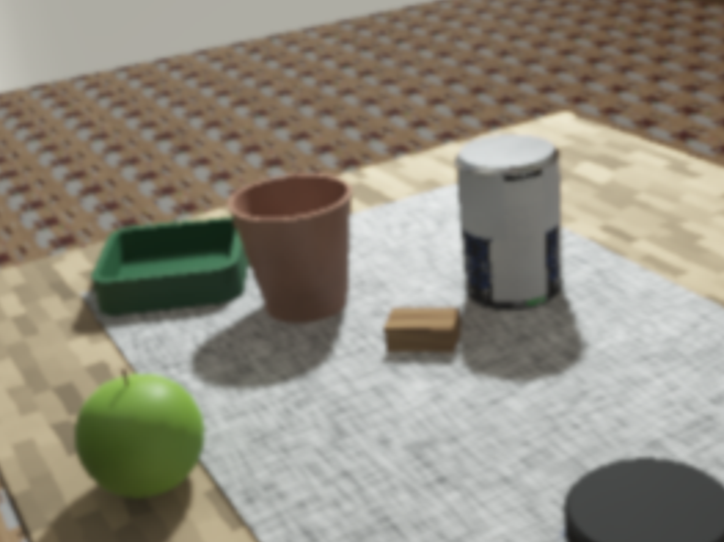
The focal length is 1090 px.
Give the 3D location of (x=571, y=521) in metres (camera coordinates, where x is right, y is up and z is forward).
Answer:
(0.077, -0.092, 0.390)

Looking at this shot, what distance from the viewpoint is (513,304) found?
2.529 ft

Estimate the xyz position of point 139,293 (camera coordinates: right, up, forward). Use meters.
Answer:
(-0.168, -0.018, 0.837)

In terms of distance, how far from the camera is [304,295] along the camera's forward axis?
30.91 inches

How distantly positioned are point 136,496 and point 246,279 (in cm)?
29.0

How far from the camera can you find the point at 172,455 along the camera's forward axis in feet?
1.968

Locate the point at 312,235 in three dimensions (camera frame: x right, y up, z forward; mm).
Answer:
(-34, 24, 761)

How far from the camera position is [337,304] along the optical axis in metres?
0.802

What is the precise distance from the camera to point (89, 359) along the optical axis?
0.792 m

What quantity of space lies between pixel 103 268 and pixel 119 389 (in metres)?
0.270

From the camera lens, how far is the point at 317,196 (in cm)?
82.9

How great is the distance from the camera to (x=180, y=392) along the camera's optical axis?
62.0cm

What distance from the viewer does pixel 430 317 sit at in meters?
0.742

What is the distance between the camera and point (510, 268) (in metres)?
0.759
